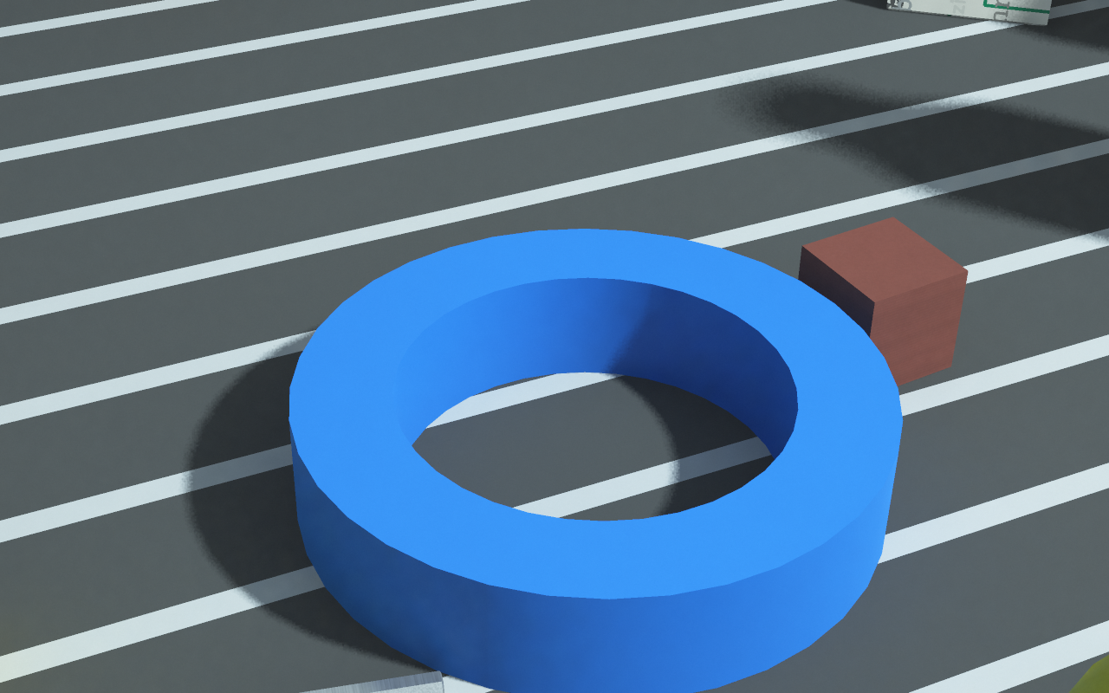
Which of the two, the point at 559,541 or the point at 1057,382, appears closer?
the point at 559,541

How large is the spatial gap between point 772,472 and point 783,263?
110mm

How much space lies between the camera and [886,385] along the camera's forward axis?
0.34m

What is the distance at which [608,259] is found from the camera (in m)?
0.37

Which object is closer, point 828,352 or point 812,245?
point 828,352

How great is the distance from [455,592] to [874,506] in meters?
0.08

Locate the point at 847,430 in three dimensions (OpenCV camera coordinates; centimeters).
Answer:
(5.4, 1.5, 32.8)

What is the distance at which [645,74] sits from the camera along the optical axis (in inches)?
19.58

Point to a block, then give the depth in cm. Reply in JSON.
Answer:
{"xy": [891, 293], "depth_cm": 36.5}

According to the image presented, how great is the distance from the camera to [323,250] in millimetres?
420

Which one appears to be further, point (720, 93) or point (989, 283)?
point (720, 93)

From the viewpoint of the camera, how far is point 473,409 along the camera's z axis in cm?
37.1

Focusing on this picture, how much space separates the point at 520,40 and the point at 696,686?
255 millimetres

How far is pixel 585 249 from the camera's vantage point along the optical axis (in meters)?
0.38

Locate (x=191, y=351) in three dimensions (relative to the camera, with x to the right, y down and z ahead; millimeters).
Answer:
(-78, 1, 386)

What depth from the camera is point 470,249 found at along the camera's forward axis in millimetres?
377

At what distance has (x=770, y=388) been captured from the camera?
1.165 ft

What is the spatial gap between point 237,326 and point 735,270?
0.11 metres
